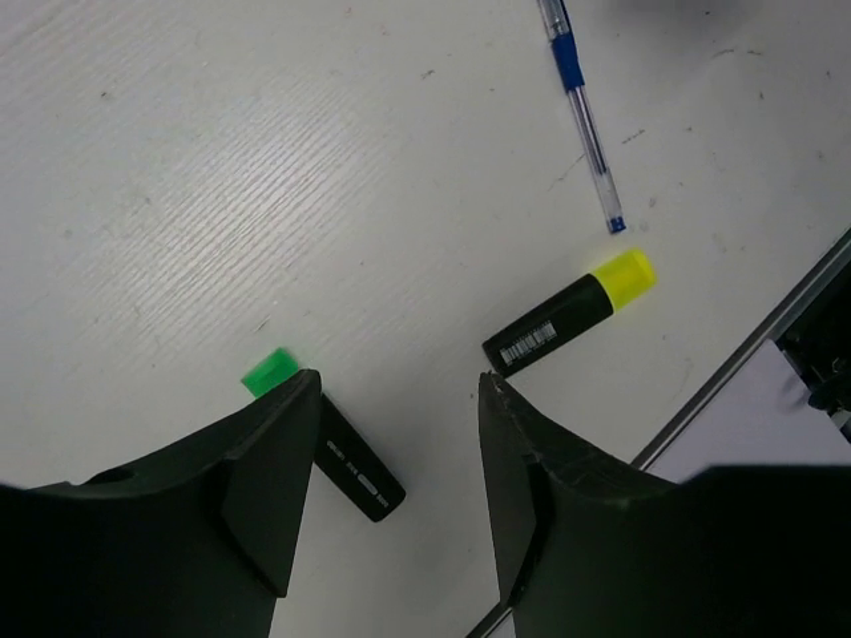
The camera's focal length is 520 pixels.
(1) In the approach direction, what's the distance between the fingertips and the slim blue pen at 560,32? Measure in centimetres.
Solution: Roughly 22.7 cm.
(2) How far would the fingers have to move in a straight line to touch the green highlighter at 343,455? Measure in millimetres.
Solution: Roughly 133 mm.
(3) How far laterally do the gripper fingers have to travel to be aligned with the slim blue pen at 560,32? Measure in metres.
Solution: Right: 0.085 m.
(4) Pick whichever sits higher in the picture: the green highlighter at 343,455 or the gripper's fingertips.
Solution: The gripper's fingertips.
